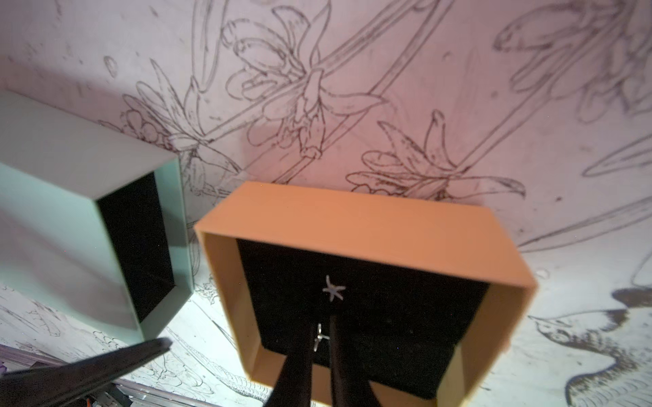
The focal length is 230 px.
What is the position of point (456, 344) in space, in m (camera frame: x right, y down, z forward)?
(0.050, 0.050, 0.084)

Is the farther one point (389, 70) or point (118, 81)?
point (118, 81)

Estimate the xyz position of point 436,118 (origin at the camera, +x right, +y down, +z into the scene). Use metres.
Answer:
(0.034, -0.022, 0.067)

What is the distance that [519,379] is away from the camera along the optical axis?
4.30 inches

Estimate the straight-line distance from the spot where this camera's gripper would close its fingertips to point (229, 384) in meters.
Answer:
0.179

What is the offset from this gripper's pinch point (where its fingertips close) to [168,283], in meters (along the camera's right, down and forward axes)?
(-0.097, -0.001, 0.049)

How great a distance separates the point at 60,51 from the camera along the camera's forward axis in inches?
3.52

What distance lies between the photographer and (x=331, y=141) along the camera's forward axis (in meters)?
0.078

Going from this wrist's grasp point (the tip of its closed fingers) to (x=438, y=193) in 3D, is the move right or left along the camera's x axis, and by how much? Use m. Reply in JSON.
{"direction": "right", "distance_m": 0.039}

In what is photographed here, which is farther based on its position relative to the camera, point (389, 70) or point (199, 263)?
point (199, 263)

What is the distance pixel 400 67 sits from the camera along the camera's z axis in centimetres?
6.3

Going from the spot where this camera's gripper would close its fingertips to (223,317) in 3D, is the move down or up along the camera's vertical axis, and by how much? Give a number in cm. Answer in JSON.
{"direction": "down", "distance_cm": 2.4}

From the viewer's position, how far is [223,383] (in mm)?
213

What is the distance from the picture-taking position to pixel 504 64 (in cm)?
5.8

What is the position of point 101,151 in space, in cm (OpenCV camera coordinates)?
(-8.3, -1.7, 8.7)

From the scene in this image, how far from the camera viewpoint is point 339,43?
6.5 cm

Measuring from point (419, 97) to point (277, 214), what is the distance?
5.3 centimetres

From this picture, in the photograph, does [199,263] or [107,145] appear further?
[199,263]

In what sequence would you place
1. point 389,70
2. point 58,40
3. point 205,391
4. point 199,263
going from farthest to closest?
point 205,391 → point 199,263 → point 58,40 → point 389,70

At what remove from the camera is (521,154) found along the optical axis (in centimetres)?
6.6

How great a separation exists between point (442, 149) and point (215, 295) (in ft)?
0.477

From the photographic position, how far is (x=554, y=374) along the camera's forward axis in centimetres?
10.2

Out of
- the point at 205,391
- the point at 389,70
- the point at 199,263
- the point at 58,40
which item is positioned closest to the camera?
the point at 389,70

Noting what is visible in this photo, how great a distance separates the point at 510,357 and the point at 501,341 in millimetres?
67

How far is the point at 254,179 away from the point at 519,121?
0.288ft

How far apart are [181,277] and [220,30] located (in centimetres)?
12.8

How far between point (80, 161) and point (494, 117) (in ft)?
0.438
